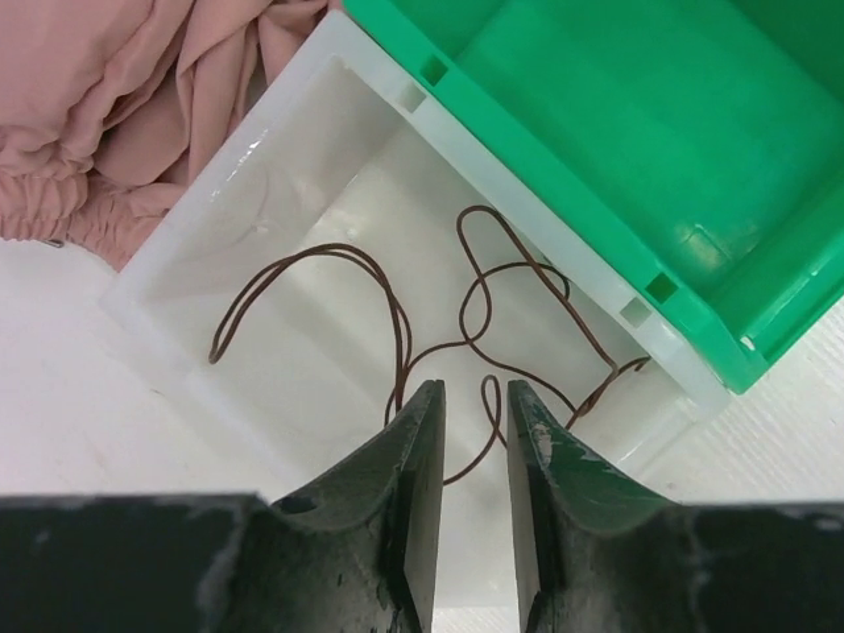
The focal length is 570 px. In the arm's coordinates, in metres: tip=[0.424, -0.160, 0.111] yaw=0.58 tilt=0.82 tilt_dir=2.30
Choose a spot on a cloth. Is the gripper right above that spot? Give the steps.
Cloth: pixel (83, 104)
Where the gripper would land: (512, 345)
Error right in the image ≈ -0.140 m
Error up in the image ≈ 0.088 m
Image right, in the arm's axes = (cos(yaw), sin(yaw)) = (cos(0.58), sin(0.58)) = (0.836, 0.548)
Image up, in the arm's axes = (-sin(yaw), cos(yaw)) = (-0.548, 0.836)
Move = error right * image right + error up * image up = -0.140 * (0.836, 0.548) + 0.088 * (-0.548, 0.836) = (-0.165, -0.003) m
Target = tip + move = (0.424, -0.160) + (-0.165, -0.003) = (0.259, -0.163) m
Length of the move = sqrt((-0.165)^2 + (-0.003)^2) = 0.165 m
Lined up (within 0.02 m)? 0.165 >= 0.02, so no
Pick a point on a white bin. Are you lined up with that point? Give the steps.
White bin: pixel (347, 164)
Where the gripper would land: (512, 345)
Error right in the image ≈ -0.063 m
Error up in the image ≈ 0.074 m
Image right, in the arm's axes = (cos(yaw), sin(yaw)) = (cos(0.58), sin(0.58)) = (0.836, 0.548)
Image up, in the arm's axes = (-sin(yaw), cos(yaw)) = (-0.548, 0.836)
Move = error right * image right + error up * image up = -0.063 * (0.836, 0.548) + 0.074 * (-0.548, 0.836) = (-0.093, 0.027) m
Target = tip + move = (0.424, -0.160) + (-0.093, 0.027) = (0.331, -0.133) m
Length of the move = sqrt((-0.093)^2 + 0.027^2) = 0.097 m
Lined up (within 0.02 m)? 0.097 >= 0.02, so no
